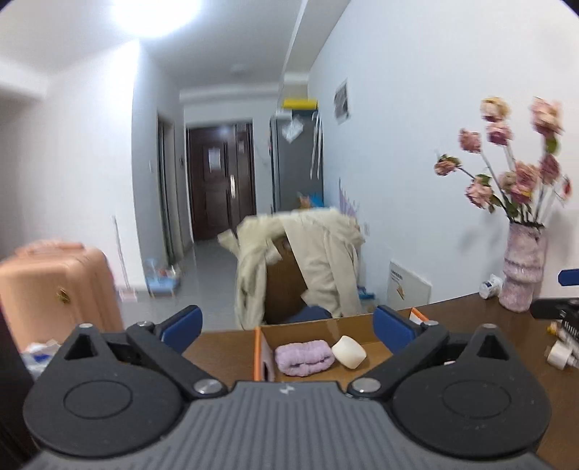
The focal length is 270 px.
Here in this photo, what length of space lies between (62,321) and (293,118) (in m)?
2.94

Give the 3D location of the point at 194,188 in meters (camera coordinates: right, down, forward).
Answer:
(-1.643, -0.924, 4.482)

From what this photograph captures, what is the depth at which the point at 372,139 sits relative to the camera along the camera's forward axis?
1654mm

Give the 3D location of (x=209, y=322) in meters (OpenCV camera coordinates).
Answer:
(-0.656, 0.671, 2.103)

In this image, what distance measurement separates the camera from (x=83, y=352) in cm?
6.9

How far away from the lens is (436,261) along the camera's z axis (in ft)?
3.63

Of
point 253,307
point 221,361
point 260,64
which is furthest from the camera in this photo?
point 260,64

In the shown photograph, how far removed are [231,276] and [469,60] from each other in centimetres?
298.9

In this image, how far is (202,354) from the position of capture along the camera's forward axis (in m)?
0.51

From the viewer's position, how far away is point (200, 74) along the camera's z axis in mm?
3258

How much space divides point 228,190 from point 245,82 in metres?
1.89

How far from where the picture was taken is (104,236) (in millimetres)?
2358

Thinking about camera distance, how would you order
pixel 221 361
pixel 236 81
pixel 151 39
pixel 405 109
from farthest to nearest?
pixel 236 81 > pixel 151 39 > pixel 405 109 > pixel 221 361

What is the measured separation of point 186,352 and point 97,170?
2.60 metres

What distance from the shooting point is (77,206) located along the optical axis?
87.75 inches

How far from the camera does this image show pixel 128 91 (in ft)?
6.81

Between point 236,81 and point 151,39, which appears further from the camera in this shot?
point 236,81

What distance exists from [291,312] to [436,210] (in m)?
0.79

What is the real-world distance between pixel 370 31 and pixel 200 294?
2.74 metres

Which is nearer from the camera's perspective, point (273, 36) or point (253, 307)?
point (253, 307)

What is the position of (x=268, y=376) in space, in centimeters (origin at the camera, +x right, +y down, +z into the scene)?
(-3.4, 22.6, 41.2)

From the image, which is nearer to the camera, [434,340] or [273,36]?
[434,340]

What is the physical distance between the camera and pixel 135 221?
94.13 inches
